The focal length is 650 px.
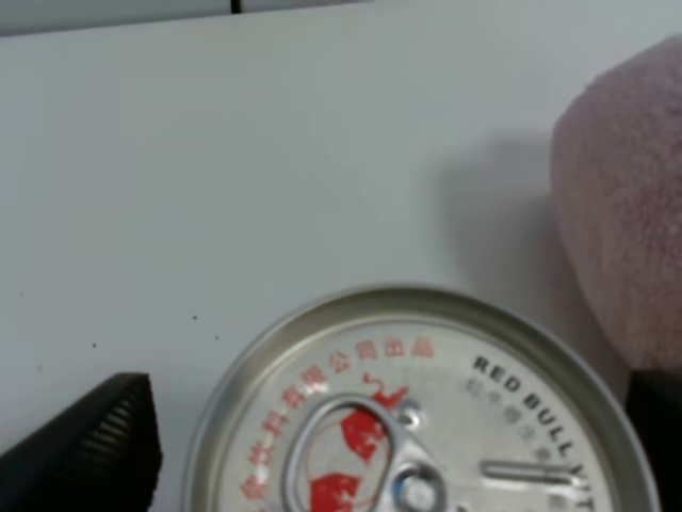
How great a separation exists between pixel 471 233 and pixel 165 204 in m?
0.102

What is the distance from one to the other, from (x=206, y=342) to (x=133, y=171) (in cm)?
7.5

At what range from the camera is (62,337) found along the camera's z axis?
176mm

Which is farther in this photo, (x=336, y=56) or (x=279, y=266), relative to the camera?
(x=336, y=56)

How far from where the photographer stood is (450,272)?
20.6 cm

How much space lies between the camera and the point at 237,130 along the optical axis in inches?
9.47

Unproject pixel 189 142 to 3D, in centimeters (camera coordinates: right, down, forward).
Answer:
(-5.4, -3.9, 23.3)

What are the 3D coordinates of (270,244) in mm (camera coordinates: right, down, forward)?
(-22, -2, 205)

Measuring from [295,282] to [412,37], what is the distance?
0.155m

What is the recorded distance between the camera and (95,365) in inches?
6.77

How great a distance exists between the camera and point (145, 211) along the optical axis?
20.9 centimetres

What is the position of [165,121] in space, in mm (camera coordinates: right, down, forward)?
(-64, -48, 240)

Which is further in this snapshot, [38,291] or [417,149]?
[417,149]

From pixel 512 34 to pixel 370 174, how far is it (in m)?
0.128

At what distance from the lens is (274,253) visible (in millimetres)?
203

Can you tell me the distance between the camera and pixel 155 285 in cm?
19.0

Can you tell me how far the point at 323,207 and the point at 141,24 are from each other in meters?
0.134

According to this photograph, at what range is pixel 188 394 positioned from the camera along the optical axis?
169 millimetres

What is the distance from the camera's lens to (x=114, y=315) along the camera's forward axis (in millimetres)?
182

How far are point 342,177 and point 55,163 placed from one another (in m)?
0.097

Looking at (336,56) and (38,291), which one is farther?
(336,56)
